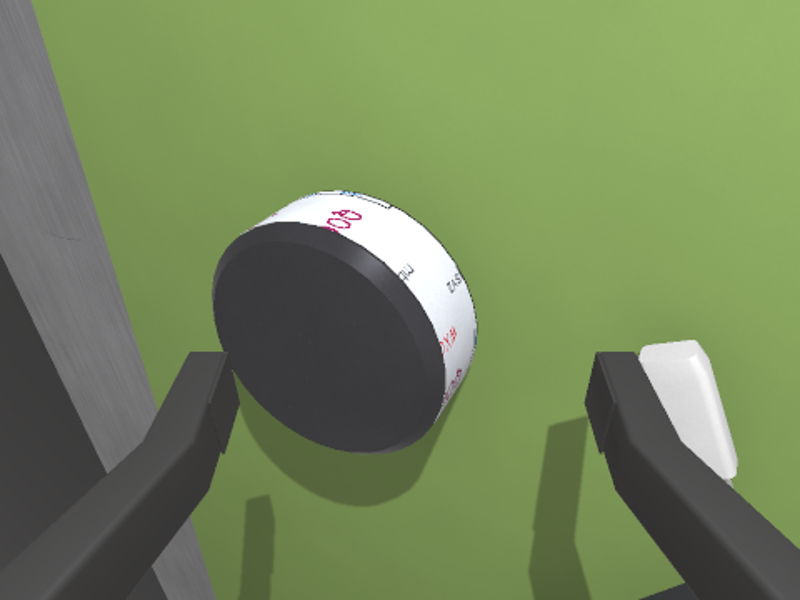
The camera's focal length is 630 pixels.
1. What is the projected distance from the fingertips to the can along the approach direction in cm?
2 cm
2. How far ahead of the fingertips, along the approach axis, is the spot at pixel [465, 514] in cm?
3 cm
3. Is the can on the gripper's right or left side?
left
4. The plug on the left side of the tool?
no
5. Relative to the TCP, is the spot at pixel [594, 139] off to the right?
yes
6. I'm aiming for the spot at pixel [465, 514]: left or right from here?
right
